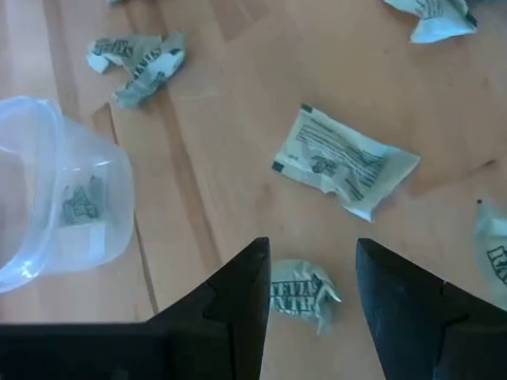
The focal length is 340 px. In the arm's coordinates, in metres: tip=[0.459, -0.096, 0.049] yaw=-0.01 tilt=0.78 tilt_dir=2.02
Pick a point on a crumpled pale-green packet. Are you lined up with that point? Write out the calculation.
Crumpled pale-green packet: at (299, 296)
Where the gripper would land if lowered vertically: (340, 264)
Error right in the image ≈ -0.016 m
Error up in the image ≈ -0.012 m
Image right, in the arm's axes = (cos(yaw), sin(yaw)) = (cos(-0.01), sin(-0.01)) = (1.000, -0.010)
Image up, in the arm's axes = (-sin(yaw), cos(yaw)) = (0.010, 1.000)
Move = error right × image right + error up × image up = -0.016 × (1.000, -0.010) + (-0.012) × (0.010, 1.000) = (-0.016, -0.012) m
New position = tip + move = (0.459, -0.096) + (-0.016, -0.012) = (0.443, -0.108) m
Length of the move = √((-0.016)² + (-0.012)²) = 0.02000 m
Lined up (within 0.02 m)? 0.02000 ≥ 0.02, so no
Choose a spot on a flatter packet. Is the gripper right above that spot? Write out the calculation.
Flatter packet: at (343, 162)
Where the gripper would land if lowered vertically: (340, 264)
Error right in the image ≈ 0.006 m
Error up in the image ≈ 0.040 m
Image right, in the arm's axes = (cos(yaw), sin(yaw)) = (cos(-0.01), sin(-0.01)) = (1.000, -0.010)
Image up, in the arm's axes = (-sin(yaw), cos(yaw)) = (0.010, 1.000)
Move = error right × image right + error up × image up = 0.006 × (1.000, -0.010) + 0.040 × (0.010, 1.000) = (0.006, 0.040) m
New position = tip + move = (0.459, -0.096) + (0.006, 0.040) = (0.465, -0.056) m
Length of the move = √(0.006² + 0.040²) = 0.040 m
Lined up (within 0.02 m)? 0.040 ≥ 0.02, so no
